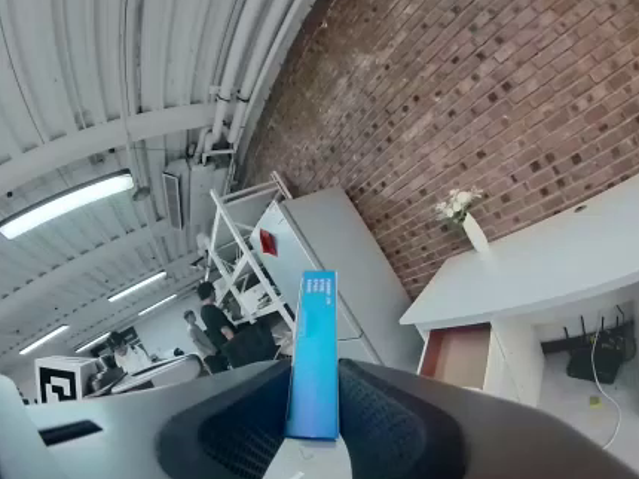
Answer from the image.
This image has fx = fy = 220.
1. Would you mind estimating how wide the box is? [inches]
I'd put it at 0.9 in.
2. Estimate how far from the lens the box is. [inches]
I'd estimate 4.2 in.
